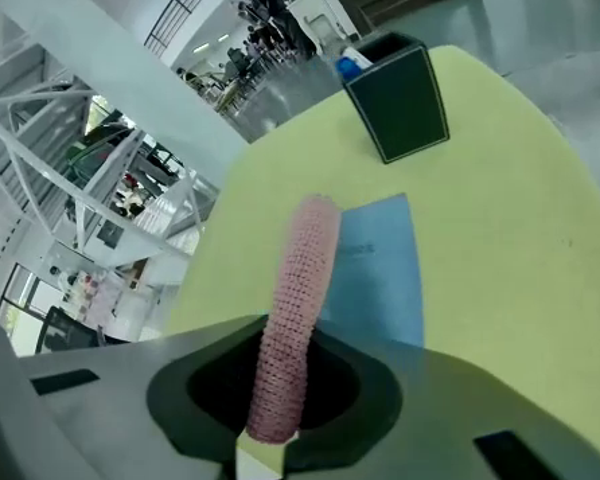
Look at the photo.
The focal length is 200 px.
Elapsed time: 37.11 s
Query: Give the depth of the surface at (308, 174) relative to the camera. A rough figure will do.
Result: 312 millimetres.
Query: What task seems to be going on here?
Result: Moving a pink knitted item with a gripper
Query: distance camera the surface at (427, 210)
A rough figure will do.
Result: 179 millimetres.
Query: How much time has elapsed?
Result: 37.11 seconds
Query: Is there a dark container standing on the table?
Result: Yes, a dark container stands near the far edge of the table.
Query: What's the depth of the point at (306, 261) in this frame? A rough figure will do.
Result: 94 millimetres.
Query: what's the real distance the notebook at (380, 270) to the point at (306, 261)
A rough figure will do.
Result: 104 millimetres.
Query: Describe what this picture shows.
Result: A gripper holds a pink knitted tube-shaped item over a yellow-green table with a flat blue item and a dark container on it, inside a large bright building.
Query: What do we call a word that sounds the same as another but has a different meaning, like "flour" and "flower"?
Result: It is called a homophone.
